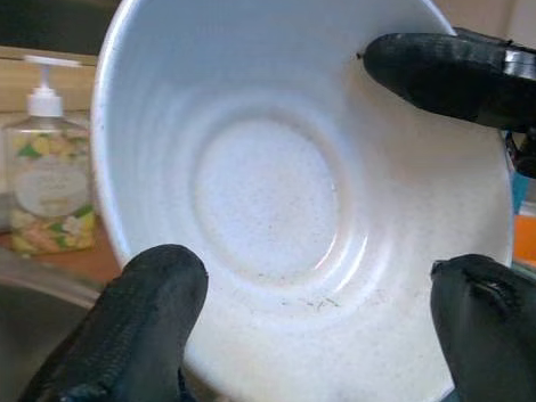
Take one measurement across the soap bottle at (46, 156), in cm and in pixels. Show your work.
True size: about 17.9 cm
Edge pixels: (39, 56), (54, 251)
Size in pixels = sqrt((54 - 39)^2 + (251 - 56)^2) = 196 px
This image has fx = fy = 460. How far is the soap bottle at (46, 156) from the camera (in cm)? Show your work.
Distance = focal length * true size / size in pixels = 460 * 17.9 / 196 = 42.0 cm
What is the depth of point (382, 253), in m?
0.213
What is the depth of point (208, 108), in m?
0.178
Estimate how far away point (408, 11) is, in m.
0.185
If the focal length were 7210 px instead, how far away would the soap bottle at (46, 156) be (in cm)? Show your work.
Distance = focal length * true size / size in pixels = 7210 * 17.9 / 196 = 658.5 cm
